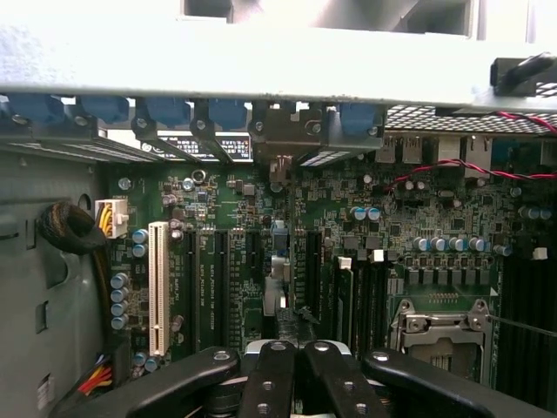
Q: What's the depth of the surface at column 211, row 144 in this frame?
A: ~13.7 centimetres.
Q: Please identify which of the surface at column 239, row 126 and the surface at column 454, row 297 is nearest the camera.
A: The surface at column 239, row 126.
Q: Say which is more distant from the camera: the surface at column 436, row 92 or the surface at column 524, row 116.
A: The surface at column 524, row 116.
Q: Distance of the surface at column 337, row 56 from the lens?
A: ~8.0 centimetres.
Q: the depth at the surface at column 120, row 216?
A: ~21.3 centimetres.
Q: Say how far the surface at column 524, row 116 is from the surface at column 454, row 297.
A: ~15.5 centimetres.
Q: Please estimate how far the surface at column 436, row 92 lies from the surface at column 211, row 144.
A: ~8.5 centimetres.
